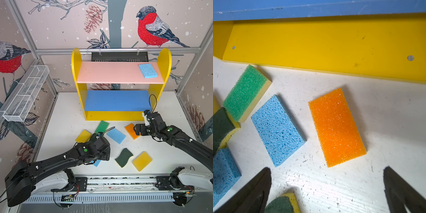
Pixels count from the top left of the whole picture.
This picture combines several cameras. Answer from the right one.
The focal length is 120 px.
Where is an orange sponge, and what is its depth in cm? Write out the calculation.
Location: (336, 127)
Edge pixels: (317, 134), (354, 120)
Size in the image = √((354 - 317)² + (134 - 120)²) = 40 px
True size ≈ 6.8 cm
Depth = focal length · true size / size in the image = 120 · 6.8 / 40 = 20.4 cm
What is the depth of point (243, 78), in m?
0.285
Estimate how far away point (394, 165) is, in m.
0.191
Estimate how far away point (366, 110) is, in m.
0.218
